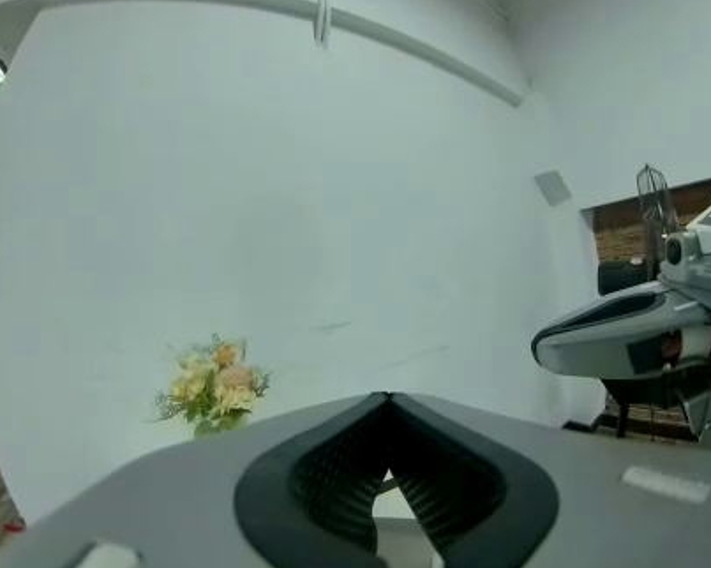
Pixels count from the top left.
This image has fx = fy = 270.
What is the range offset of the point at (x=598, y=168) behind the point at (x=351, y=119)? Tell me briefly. Around 28.8 cm, I think.
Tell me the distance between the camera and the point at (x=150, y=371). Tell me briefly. 50.7 cm from the camera.
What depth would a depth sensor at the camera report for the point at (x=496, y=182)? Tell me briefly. Looks like 106.2 cm.
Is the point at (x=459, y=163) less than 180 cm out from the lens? Yep
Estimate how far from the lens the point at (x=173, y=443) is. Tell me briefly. Somewhere near 50.9 cm.
